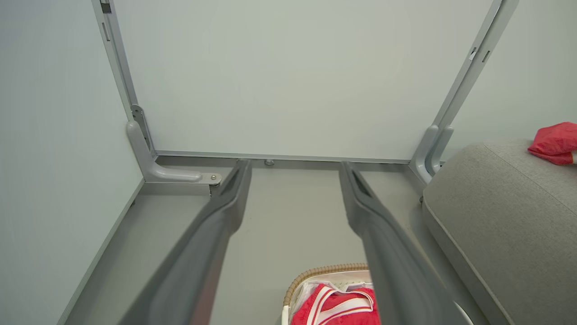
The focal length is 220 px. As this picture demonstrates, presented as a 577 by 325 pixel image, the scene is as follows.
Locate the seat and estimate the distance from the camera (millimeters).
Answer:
[496,212], 421 millimeters

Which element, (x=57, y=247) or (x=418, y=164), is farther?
(x=418, y=164)

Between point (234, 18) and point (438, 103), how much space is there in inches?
26.19

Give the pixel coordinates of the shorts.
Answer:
(556, 142)

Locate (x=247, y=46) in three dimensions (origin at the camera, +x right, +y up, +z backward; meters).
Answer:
(-0.102, 0.273, -0.550)

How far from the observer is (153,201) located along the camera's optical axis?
2.083 ft

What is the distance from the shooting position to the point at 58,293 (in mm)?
327

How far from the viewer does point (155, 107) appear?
612mm

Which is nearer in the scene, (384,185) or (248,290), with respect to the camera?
(248,290)

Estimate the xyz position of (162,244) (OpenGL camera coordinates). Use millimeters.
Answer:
(-314, -222, -540)

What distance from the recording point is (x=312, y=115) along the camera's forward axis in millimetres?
686

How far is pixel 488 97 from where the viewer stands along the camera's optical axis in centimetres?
71.3

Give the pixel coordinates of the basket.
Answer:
(315, 273)

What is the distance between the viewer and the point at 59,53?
1.022 feet

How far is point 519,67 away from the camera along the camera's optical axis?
0.66m

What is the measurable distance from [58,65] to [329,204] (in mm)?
685

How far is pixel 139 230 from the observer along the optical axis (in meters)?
0.56

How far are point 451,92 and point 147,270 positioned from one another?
0.98 metres

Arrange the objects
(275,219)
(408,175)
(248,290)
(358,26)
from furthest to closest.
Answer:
(408,175) → (275,219) → (358,26) → (248,290)

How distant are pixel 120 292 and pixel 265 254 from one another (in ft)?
1.05
